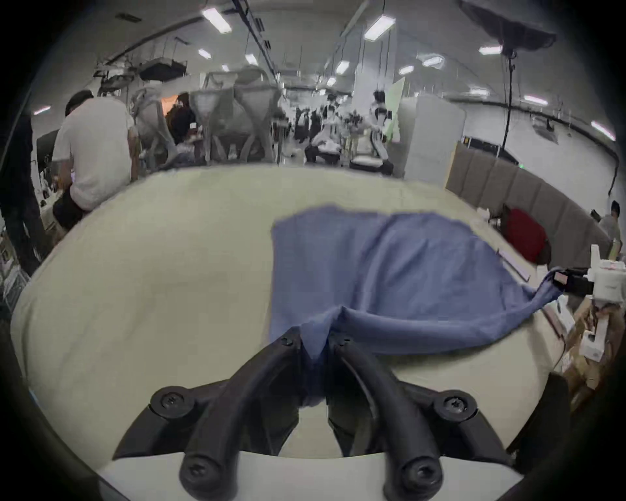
[request] Tell me the distance from the camera to the spot at (208, 237). No need to be exact. Tell me briefly.
[reply] 33 cm or so.
[request] Distance of the spot at (323, 148) from the lens? No need to be exact. Tell me briefly.
[reply] Roughly 327 cm.
[request] Which one is closer up, the spot at (197, 140) or the spot at (445, 152)? Tell me briefly.
[reply] Closer: the spot at (197, 140)
